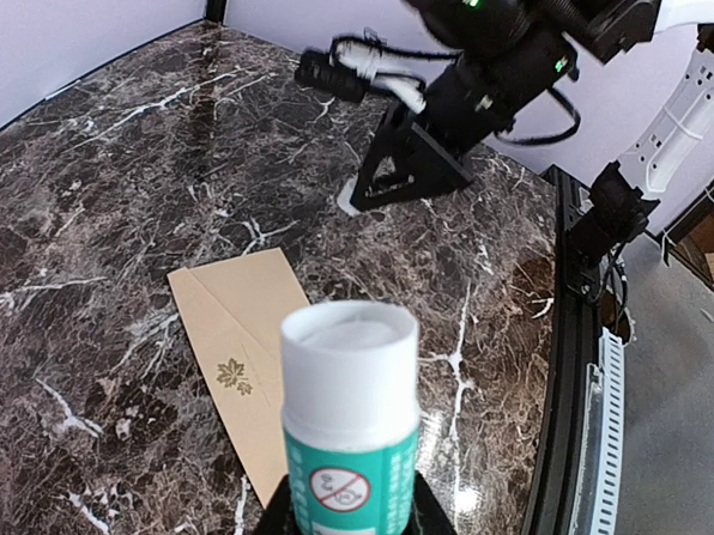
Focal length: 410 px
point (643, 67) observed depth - 20.0 inches.
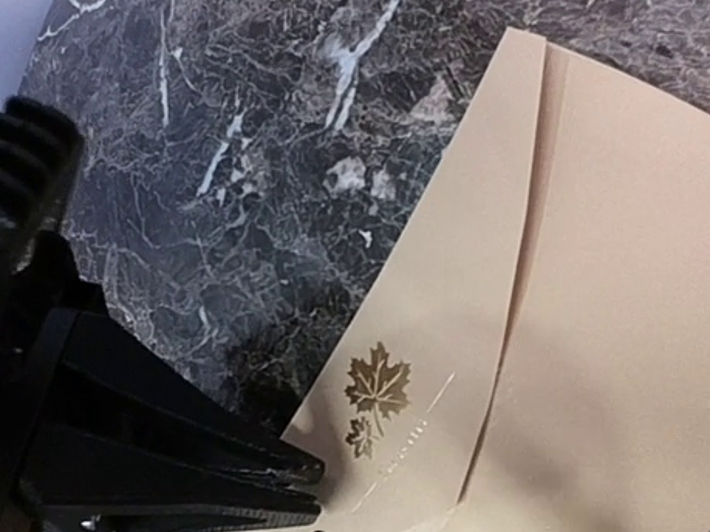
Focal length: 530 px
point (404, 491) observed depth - 5.3 inches.
